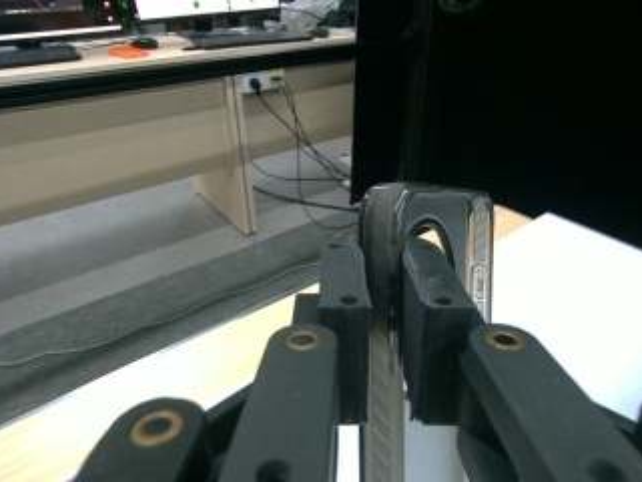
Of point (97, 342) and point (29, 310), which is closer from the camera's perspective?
point (97, 342)

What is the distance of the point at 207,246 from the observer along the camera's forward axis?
72.29 inches

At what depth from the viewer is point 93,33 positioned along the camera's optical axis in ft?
5.228

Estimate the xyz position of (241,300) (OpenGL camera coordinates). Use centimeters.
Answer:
(-27.4, -20.7, -153.7)

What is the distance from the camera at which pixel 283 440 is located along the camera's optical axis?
0.051 metres

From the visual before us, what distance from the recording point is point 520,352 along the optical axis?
6.6 cm

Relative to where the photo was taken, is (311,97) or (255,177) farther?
(255,177)

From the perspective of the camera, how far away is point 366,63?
1386 millimetres

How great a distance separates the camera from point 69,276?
1.689m

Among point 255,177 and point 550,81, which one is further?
point 255,177

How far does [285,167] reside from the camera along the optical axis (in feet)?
8.014

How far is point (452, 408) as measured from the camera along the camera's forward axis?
7.9 centimetres

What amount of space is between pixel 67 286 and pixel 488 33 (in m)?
1.644

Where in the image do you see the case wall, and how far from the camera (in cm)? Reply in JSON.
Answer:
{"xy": [384, 302], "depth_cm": 10.4}

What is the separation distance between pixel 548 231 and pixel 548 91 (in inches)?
26.80

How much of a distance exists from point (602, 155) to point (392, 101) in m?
0.677

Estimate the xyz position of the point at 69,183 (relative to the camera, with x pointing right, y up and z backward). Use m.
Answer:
(-0.803, 0.183, -1.423)

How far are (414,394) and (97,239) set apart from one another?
206.6cm
